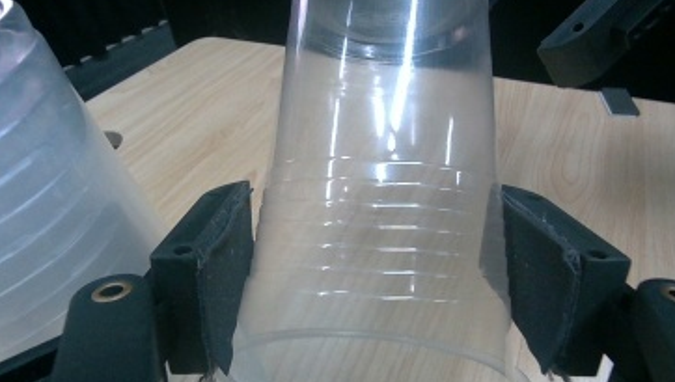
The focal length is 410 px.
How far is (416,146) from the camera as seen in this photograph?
0.08 meters

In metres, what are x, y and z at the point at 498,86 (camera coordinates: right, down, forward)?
(0.159, -0.103, 0.402)

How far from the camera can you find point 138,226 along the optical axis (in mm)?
77

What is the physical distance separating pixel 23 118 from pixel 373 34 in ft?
0.21

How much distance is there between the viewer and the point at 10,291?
61 millimetres

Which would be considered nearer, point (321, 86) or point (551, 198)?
point (321, 86)

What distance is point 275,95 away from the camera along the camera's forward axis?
1.376 ft

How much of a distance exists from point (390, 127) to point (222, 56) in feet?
1.57

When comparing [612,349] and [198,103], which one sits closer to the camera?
[612,349]

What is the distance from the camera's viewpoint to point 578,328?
0.213ft

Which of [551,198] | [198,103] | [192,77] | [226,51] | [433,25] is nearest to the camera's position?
[433,25]

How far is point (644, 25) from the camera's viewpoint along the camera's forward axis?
123mm

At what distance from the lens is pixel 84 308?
0.201 ft

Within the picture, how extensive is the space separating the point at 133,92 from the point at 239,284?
43.9cm

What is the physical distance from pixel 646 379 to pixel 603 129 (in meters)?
0.34

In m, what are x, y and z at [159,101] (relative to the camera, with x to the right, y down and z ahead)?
(-0.190, -0.095, 0.430)

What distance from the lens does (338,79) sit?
0.08m

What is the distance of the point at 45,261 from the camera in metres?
0.06

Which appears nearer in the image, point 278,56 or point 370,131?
point 370,131

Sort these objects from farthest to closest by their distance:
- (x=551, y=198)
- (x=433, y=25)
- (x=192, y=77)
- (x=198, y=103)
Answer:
(x=192, y=77) > (x=198, y=103) > (x=551, y=198) > (x=433, y=25)

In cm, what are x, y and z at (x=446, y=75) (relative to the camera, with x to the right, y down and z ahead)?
(2.2, -2.3, 8.3)

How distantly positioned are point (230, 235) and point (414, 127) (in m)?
0.04
